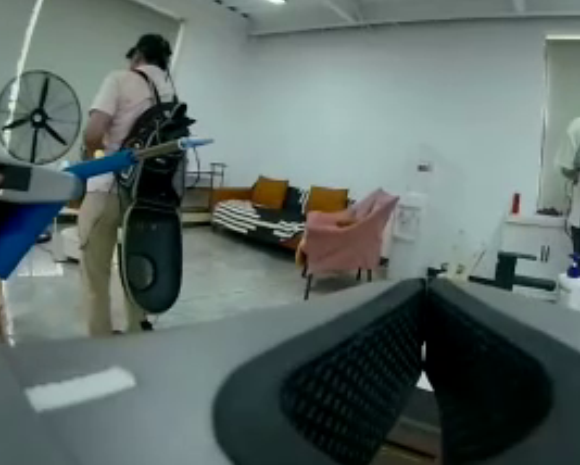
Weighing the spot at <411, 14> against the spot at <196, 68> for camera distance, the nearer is the spot at <411, 14>.
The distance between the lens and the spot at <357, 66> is 338 cm.
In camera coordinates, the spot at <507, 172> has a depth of 250 cm.
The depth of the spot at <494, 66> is 239 cm.
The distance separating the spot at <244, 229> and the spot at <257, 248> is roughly 25 cm.
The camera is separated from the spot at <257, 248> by 383 cm.
